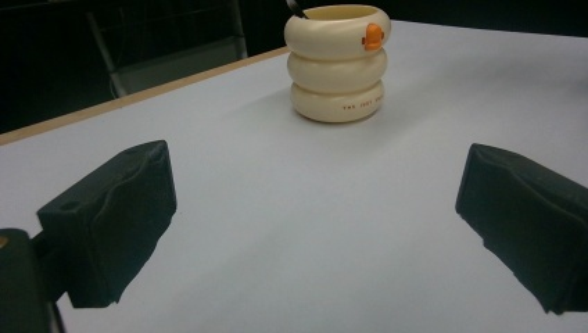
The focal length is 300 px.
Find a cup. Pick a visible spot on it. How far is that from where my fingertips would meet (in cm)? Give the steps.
Where the fingertips would meet: at (321, 183), depth: about 11.2 cm
Cup: at (337, 58), depth: about 27.3 cm
Ahead = object depth - fingertip depth = 27.3 - 11.2 = 16.1 cm
Right of the fingertips: about 3.0 cm
Down from the fingertips: about -10.4 cm
Total distance = sqrt(ahead^2 + right^2 + down^2) = sqrt(16.1^2 + 3.0^2 + (-10.4)^2) = 19.4 cm
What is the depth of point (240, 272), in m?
0.177
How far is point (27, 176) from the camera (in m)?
0.280
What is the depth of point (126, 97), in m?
0.482
